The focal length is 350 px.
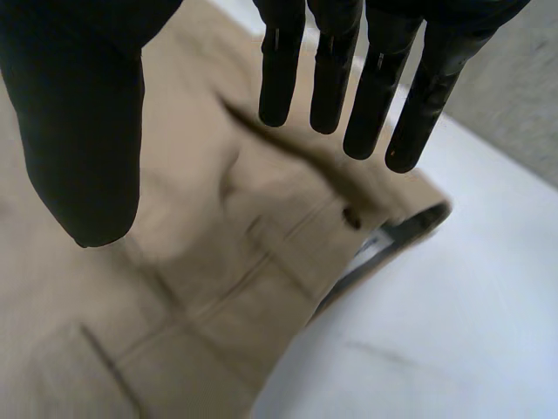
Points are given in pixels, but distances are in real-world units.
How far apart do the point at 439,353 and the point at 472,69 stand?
52.8 centimetres

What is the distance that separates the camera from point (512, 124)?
54.4cm

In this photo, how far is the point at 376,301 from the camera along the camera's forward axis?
0.719 feet

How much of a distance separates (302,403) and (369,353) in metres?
0.052

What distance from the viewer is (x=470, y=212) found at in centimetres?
35.3

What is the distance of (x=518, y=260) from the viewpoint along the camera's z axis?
31.6 cm

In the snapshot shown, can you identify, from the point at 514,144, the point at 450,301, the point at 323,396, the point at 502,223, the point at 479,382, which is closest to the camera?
the point at 323,396

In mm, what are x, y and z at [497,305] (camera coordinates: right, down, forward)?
(167, 74, 257)

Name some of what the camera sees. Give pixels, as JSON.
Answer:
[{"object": "waistband button", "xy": [351, 217]}]

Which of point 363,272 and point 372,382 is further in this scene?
point 363,272

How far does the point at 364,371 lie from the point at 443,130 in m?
0.463

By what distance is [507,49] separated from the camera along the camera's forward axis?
0.524 meters

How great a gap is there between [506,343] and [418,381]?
91 mm

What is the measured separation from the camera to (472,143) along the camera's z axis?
544 mm

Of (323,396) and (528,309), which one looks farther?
(528,309)

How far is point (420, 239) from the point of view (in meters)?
0.281

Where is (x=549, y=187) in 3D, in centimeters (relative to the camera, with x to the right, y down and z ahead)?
(42.1, -3.0, 52.4)

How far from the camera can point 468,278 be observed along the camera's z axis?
26.9cm
